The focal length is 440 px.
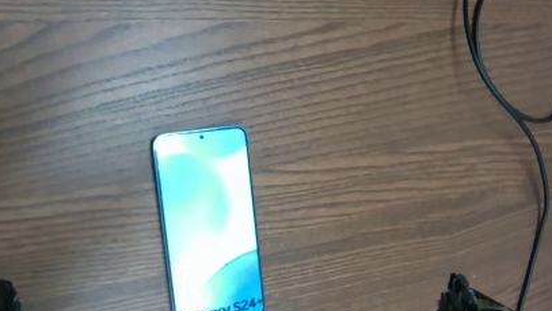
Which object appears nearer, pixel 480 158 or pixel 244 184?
pixel 244 184

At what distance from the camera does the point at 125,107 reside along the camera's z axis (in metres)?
0.315

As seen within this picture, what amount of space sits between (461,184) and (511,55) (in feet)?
0.502

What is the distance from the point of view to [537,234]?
20.45 inches

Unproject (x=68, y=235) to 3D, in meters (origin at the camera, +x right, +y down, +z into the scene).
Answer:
(-0.148, 0.057, 0.302)

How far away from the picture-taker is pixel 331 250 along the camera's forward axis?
1.311 ft

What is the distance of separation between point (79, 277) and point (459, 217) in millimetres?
365

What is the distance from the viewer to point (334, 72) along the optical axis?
39.4 centimetres

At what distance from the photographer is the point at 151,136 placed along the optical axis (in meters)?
0.325

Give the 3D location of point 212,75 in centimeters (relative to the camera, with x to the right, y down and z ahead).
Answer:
(-5.1, -6.3, 34.5)

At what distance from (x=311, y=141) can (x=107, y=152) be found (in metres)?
0.170

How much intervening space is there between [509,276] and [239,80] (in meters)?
0.373

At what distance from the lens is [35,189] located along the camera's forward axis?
0.954 ft

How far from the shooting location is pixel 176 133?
0.326 m

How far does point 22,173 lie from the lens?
0.287 metres

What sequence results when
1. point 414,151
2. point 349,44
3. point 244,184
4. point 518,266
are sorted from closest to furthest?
point 244,184, point 349,44, point 414,151, point 518,266

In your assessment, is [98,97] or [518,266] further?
[518,266]

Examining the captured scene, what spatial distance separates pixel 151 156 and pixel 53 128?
0.071m

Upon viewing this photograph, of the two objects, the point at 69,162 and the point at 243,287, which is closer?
the point at 69,162

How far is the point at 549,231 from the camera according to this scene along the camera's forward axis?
1.740ft

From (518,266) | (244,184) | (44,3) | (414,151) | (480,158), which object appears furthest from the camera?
(518,266)

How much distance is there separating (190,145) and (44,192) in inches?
4.26

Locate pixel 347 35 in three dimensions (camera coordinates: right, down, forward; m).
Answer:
(0.063, -0.107, 0.399)
